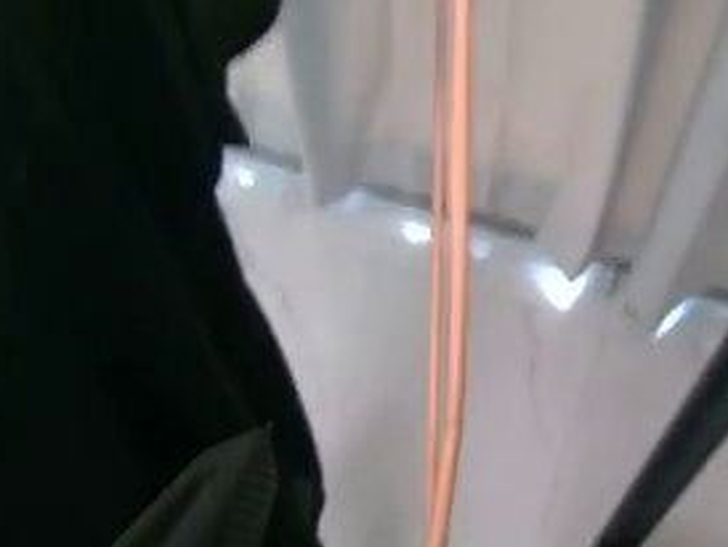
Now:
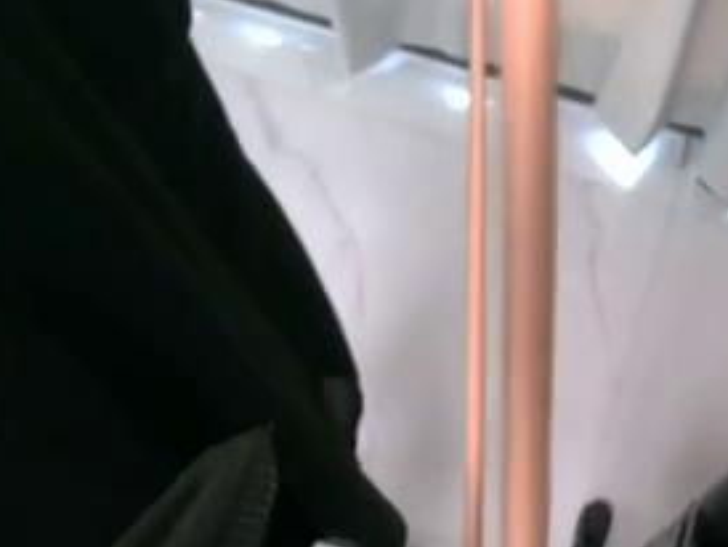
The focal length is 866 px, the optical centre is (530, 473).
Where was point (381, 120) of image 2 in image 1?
[344, 250]
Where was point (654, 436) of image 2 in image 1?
[590, 531]
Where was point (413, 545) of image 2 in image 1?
out of view
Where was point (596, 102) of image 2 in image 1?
[537, 236]
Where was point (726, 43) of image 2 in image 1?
[646, 191]
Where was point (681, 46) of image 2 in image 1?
[608, 193]
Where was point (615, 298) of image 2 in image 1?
[553, 407]
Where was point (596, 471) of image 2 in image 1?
out of view
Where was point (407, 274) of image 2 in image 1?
[365, 384]
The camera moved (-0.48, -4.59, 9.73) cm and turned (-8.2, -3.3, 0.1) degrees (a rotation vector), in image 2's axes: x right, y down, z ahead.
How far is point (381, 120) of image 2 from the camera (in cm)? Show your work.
Same point in image 1: (344, 250)
Lens distortion: small
Without the rotation = (344, 250) rotated by (8.2, 3.3, -0.1) degrees = (387, 115)
Shift in x = 387 − 381 = 6 px, too small to triangulate
Depth ≈ 121.1 cm
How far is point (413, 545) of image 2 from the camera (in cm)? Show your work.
Same point in image 1: out of view, so can't triangulate
Depth ≈ 105.9 cm
